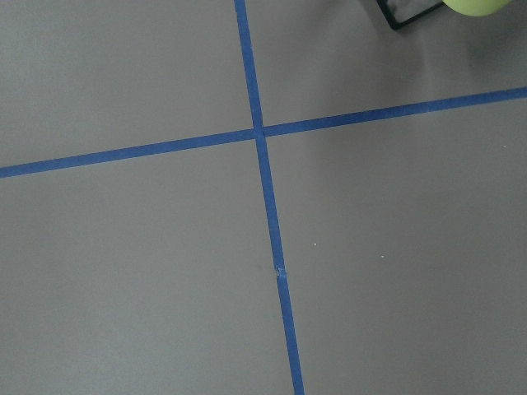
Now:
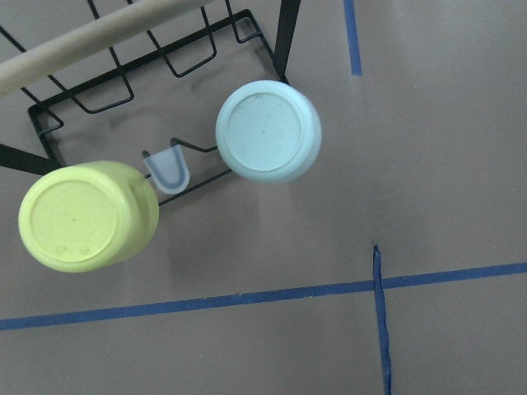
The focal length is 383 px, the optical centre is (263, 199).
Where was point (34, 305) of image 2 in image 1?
[339, 104]
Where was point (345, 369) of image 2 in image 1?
out of view
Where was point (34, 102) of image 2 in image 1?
out of view
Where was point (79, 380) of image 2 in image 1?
[386, 174]
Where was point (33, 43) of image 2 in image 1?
out of view
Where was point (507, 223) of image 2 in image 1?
out of view
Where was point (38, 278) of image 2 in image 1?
[341, 77]
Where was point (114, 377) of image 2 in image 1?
[420, 170]
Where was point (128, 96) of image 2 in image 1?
out of view
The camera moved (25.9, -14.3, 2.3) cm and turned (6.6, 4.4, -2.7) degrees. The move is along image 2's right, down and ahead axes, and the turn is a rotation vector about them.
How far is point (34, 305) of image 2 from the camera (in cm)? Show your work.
In image 1: (339, 104)
Lens distortion: small
Corrected for the turn = (339, 104) rotated by (-6.6, -4.4, 2.7) degrees = (311, 153)
Shift in x = 311 - 34 = 277 px
Pixels from centre = 311 - 263 = 48 px
Depth = (focal length * move right - pixels from centre * move ahead) / shift = (383 * 25.9 - 48 * 2.3) / 277 = (9919.7 - 110.4) / 277 = 9809.3 / 277 = 35.4 cm
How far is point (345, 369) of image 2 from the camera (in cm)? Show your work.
In image 1: out of view, so can't triangulate
Depth by eye ≈ 36.5 cm
